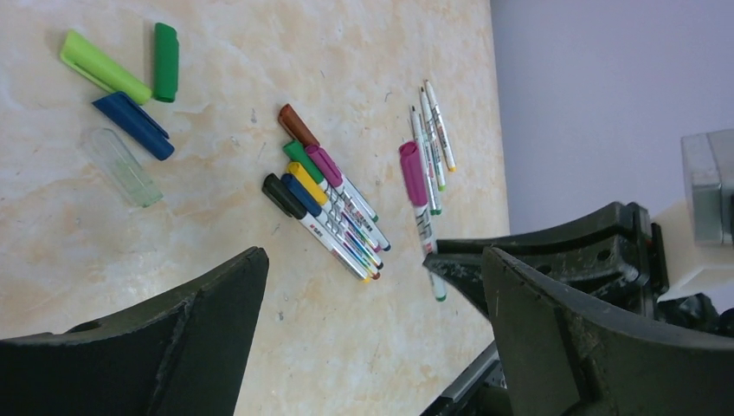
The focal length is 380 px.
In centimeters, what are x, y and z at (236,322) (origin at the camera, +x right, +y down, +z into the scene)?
(-4.2, 3.6, 11.6)

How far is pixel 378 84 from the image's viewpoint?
0.397 m

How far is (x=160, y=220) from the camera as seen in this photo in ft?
0.685

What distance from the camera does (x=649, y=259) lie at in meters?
0.194

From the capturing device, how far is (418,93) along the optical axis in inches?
18.53

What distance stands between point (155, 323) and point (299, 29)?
28.8 cm

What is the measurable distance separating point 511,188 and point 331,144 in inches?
22.92

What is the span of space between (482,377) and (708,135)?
48.4cm

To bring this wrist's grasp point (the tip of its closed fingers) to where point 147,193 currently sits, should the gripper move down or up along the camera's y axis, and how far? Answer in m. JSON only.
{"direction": "up", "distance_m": 0.027}

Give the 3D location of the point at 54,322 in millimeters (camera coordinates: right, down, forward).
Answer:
(-145, 52, 168)

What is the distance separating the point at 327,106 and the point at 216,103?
4.29 inches

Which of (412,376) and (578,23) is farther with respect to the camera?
(578,23)

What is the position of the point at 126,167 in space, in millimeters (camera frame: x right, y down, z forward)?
(-126, -21, 190)

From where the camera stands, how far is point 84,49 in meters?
0.175

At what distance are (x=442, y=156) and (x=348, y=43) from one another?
0.216 metres

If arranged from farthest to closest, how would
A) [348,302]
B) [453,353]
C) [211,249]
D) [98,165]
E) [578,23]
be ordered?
[578,23]
[453,353]
[348,302]
[211,249]
[98,165]

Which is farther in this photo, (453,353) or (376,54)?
(453,353)

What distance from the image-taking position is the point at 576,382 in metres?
0.080

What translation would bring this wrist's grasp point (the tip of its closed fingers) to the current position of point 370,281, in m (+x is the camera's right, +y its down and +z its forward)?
(-0.002, 0.052, 0.217)

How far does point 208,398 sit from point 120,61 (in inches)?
7.34

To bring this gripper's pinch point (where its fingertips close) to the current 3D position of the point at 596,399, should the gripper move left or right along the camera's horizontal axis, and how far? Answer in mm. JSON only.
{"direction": "right", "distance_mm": 44}

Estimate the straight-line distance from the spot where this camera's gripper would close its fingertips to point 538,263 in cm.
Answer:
12.2

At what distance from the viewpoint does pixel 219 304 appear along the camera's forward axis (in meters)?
0.103

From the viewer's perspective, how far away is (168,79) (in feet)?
0.685

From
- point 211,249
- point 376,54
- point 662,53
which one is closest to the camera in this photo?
point 211,249

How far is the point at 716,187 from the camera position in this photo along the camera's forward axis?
0.151 metres

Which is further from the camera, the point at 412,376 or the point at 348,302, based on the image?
the point at 412,376
